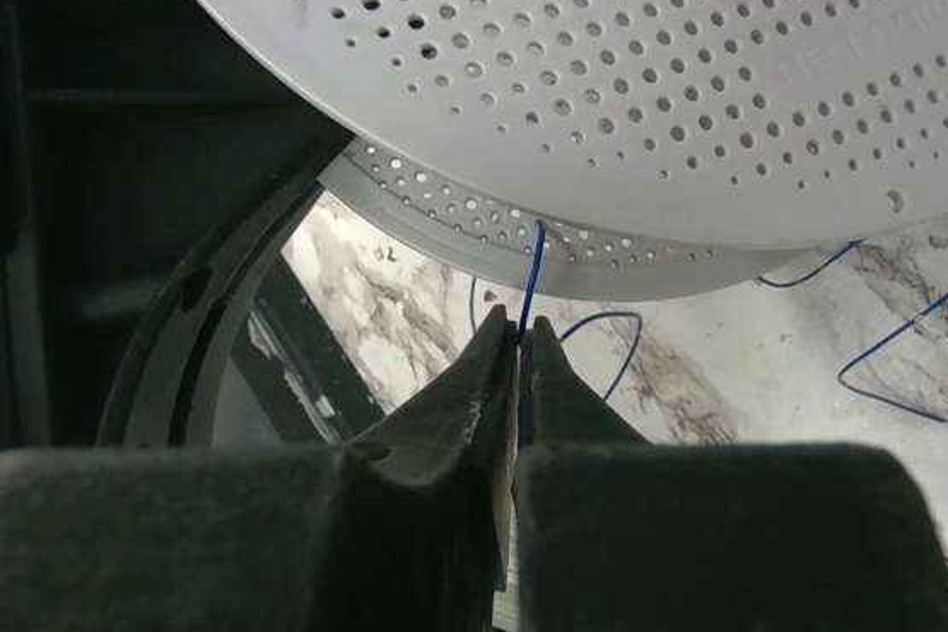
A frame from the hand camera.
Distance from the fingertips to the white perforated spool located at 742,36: 76 mm.
